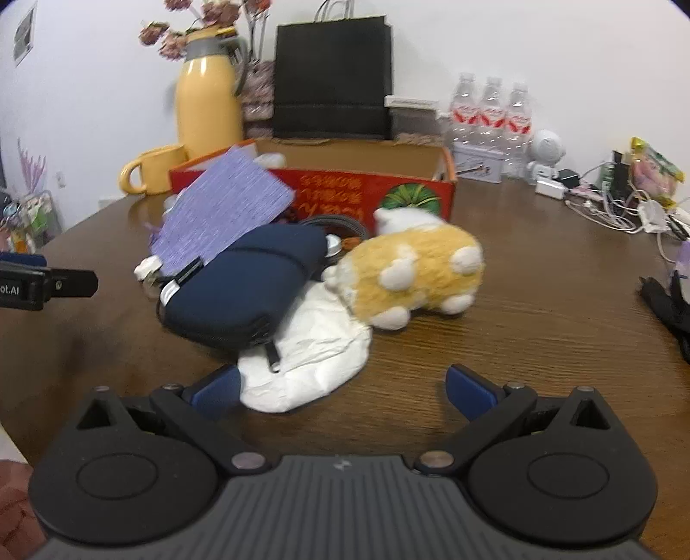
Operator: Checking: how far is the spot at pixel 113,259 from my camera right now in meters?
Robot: 0.300
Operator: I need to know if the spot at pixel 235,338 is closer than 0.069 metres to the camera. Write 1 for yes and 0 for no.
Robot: 0
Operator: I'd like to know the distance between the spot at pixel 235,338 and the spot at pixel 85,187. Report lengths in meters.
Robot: 1.539
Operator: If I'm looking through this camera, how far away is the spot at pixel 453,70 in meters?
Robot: 0.571
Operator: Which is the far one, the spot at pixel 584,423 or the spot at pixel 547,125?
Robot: spot at pixel 547,125
